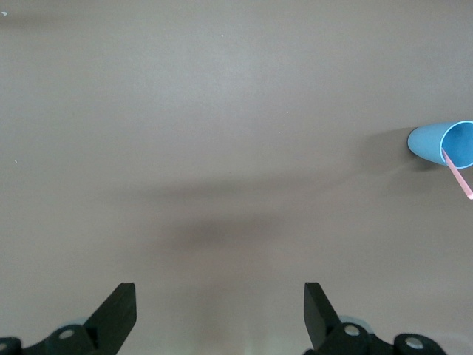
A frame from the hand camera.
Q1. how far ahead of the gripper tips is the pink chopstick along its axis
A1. The gripper's remaining advance to be level with the pink chopstick is 0.271m.

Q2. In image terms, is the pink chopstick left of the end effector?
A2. No.

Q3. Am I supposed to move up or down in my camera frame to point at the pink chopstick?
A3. Per the wrist feed, pointing the jaws at the pink chopstick needs a move up.

